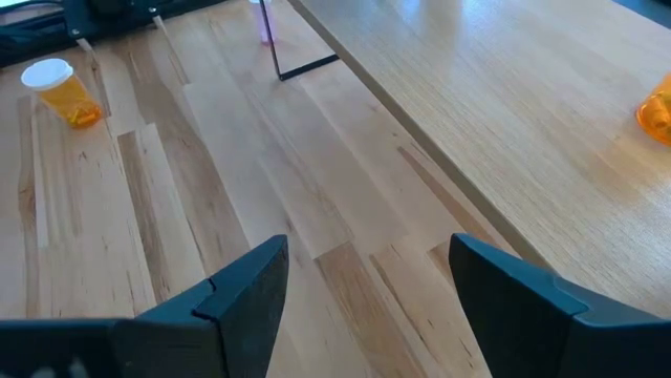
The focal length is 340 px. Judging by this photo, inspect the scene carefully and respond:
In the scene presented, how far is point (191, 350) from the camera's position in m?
0.05

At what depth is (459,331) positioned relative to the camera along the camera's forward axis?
0.26 m

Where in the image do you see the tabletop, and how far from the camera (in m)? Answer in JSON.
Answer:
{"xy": [210, 189], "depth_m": 0.346}

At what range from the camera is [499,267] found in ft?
0.26

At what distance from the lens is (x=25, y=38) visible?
18.46 inches

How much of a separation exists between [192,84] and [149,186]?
15.9 cm

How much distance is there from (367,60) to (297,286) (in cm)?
18.7

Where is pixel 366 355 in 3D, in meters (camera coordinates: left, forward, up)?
(-0.018, 0.256, -0.125)

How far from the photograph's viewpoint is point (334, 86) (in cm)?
42.5

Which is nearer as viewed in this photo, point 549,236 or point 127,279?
point 549,236

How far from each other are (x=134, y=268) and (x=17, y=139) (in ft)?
0.83

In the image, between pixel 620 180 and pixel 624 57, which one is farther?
pixel 624 57

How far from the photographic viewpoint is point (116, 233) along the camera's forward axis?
320 millimetres

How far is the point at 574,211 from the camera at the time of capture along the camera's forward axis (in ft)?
0.50

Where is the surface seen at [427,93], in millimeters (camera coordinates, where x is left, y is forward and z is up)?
(-50, 199, 56)

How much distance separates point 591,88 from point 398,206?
17.6cm

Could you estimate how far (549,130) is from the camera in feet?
0.59

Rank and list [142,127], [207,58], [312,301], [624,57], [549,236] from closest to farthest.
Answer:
[549,236], [624,57], [312,301], [142,127], [207,58]
